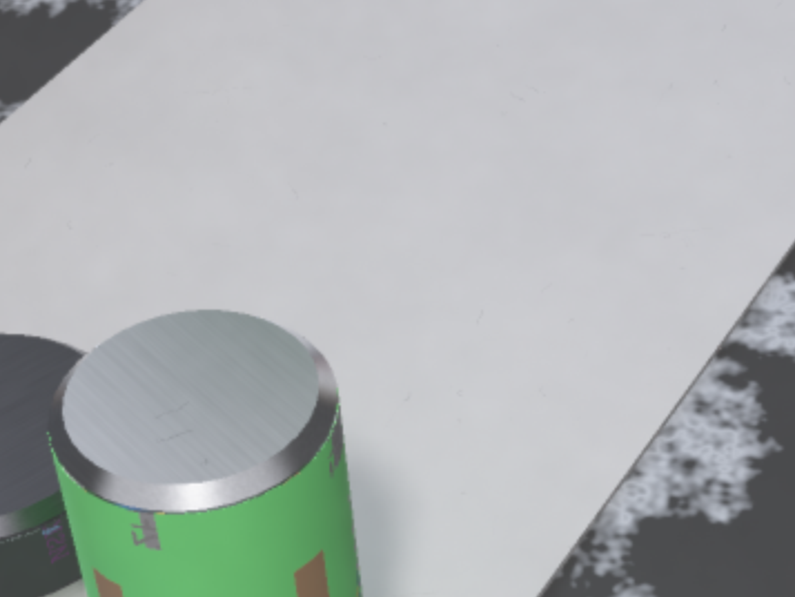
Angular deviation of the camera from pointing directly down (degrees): 50
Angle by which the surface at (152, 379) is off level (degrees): 0
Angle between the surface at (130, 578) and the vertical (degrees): 0
